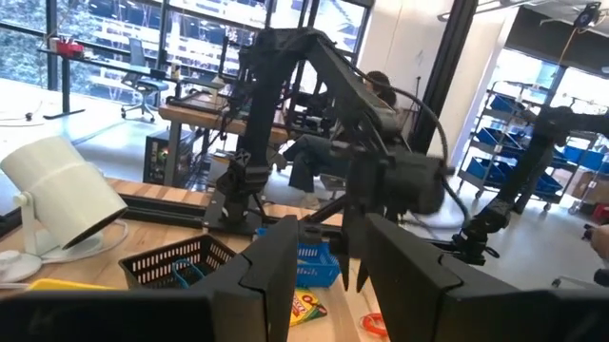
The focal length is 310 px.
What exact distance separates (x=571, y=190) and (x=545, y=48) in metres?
2.175

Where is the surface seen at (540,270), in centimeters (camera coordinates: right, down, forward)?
(214.2, 88.2, 278.2)

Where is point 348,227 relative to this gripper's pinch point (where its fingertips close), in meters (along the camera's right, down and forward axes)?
(0.050, 0.057, 0.330)

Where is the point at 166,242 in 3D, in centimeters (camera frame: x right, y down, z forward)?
(-26.7, 13.2, 58.7)

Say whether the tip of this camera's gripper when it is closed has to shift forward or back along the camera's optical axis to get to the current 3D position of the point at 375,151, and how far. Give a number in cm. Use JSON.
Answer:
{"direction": "forward", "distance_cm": 29.1}

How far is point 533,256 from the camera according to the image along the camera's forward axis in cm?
304.8

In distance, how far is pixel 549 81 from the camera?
4320 millimetres

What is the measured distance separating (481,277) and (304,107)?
8.302 ft

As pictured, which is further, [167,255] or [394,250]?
[167,255]

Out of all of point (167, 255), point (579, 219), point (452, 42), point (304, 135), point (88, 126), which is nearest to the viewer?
point (167, 255)

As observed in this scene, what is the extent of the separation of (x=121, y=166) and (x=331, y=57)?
2.966m

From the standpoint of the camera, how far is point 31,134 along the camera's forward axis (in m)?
2.996

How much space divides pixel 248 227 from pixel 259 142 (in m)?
0.190

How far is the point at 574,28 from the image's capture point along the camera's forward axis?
4.148 meters

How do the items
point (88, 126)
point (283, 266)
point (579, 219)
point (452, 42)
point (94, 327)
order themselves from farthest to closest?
1. point (579, 219)
2. point (88, 126)
3. point (452, 42)
4. point (283, 266)
5. point (94, 327)

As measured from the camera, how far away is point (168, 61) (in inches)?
148.47

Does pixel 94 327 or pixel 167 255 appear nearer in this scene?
pixel 94 327

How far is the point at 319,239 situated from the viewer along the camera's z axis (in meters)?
0.441

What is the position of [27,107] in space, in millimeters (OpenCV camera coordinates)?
(-3138, -743, 3424)

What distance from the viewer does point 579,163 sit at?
462.6 centimetres

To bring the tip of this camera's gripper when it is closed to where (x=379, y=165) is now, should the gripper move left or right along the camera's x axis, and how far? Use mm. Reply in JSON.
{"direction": "right", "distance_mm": 84}

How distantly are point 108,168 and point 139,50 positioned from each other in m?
1.740

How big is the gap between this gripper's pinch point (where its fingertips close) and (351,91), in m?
0.354

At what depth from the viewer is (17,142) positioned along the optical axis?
2.762 m

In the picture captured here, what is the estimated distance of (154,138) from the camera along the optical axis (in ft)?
7.812

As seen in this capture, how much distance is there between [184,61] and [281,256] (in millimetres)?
4251
